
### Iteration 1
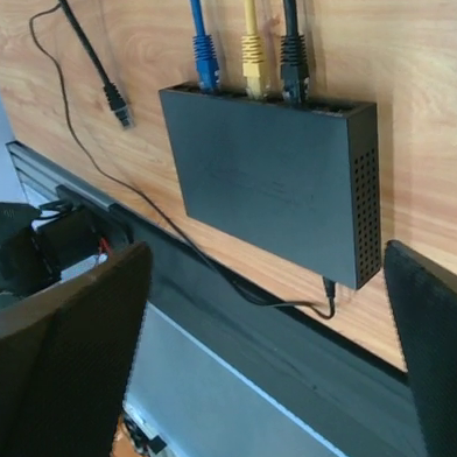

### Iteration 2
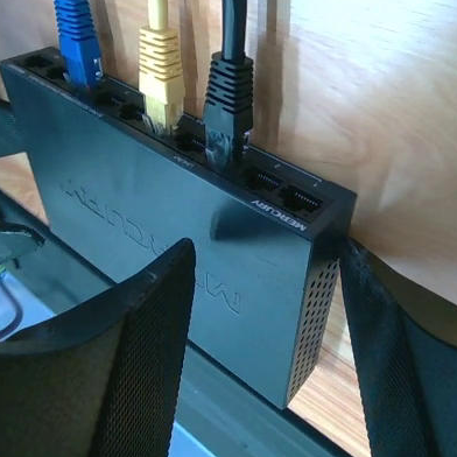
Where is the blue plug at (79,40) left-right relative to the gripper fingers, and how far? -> 6.7 centimetres left
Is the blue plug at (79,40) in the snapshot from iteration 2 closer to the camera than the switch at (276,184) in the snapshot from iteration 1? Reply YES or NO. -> YES
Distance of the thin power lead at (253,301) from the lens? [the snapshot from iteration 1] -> approx. 37.7 centimetres
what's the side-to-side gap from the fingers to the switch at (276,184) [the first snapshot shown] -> 0.4 centimetres right
